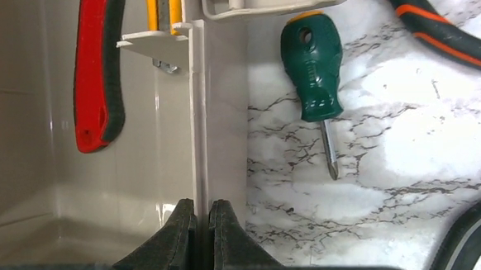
**Question:** right of the claw: the green screwdriver? (Y/N)
**Answer:** Y

**Question:** 0.1 meters forward along the gripper axis — would that still leave it short of the green screwdriver? (Y/N)
**Answer:** N

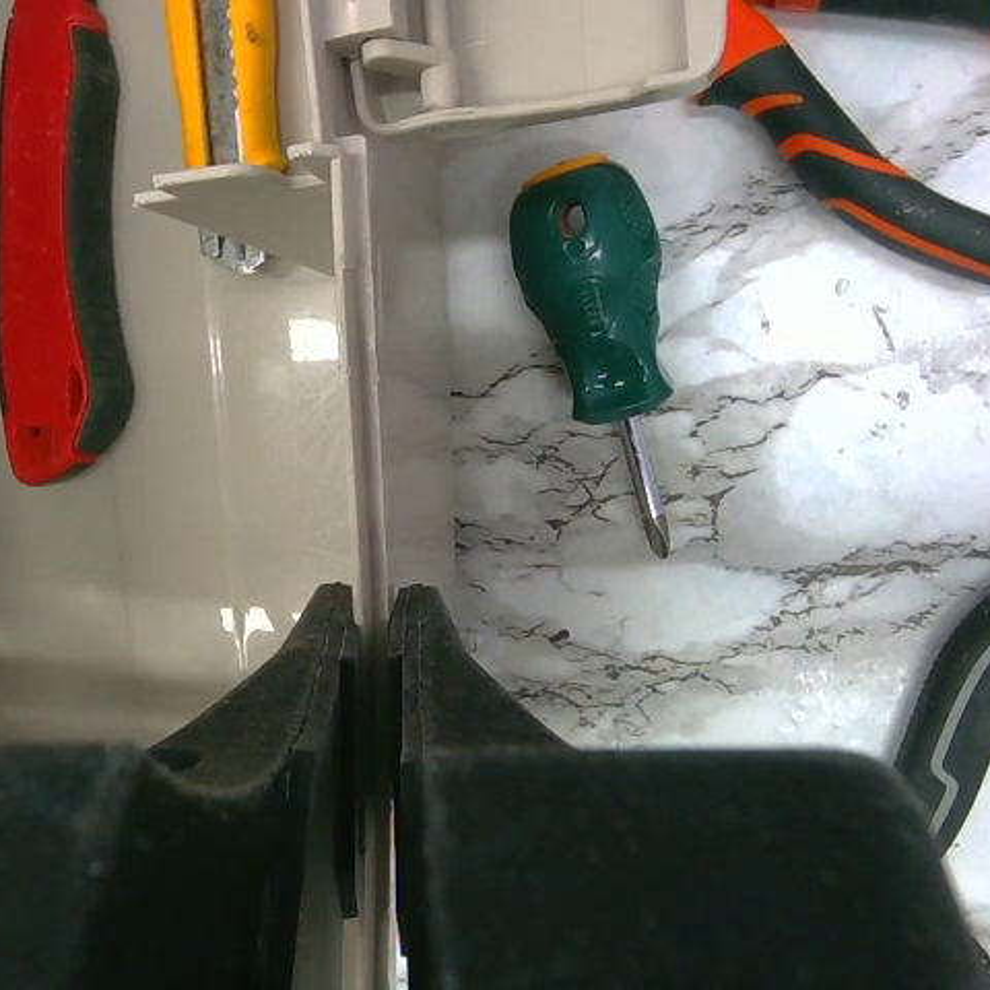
**Question:** right of the claw: the green screwdriver? (Y/N)
**Answer:** Y

**Question:** 0.2 meters forward along the gripper axis — would that still leave it short of the green screwdriver? (Y/N)
**Answer:** N

